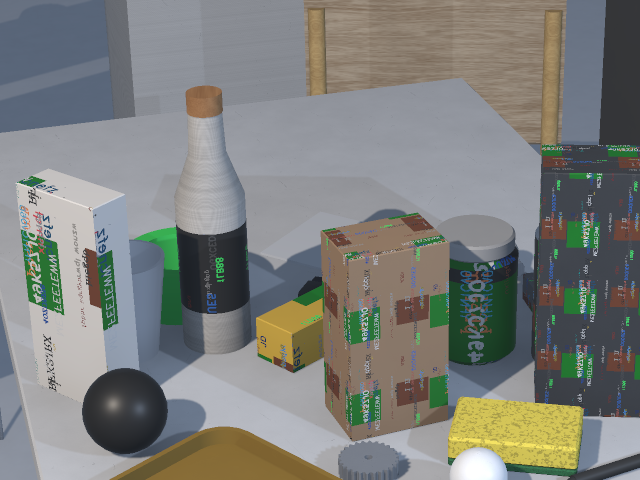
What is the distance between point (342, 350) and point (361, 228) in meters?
0.096

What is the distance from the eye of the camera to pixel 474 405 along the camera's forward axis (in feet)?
4.430

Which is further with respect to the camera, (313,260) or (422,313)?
(313,260)

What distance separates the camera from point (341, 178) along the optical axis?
1824 mm

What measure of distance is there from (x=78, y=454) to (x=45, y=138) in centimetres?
67.4

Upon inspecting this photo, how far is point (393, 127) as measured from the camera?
6.403 ft

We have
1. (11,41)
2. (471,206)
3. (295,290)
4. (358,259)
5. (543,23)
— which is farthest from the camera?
(11,41)

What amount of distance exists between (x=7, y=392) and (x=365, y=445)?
208.8 cm

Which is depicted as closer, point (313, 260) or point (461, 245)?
point (461, 245)

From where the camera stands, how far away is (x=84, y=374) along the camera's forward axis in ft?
4.594

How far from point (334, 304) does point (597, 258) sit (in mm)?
206

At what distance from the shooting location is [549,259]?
1.322 m

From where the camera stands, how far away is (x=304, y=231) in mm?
1702

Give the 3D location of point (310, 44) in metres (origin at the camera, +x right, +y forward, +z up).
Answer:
(-0.015, 2.789, 0.318)

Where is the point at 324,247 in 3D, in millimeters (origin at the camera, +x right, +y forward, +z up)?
(4, 1333, -6)

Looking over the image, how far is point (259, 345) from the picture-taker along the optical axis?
58.01 inches

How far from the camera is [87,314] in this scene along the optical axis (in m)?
1.369
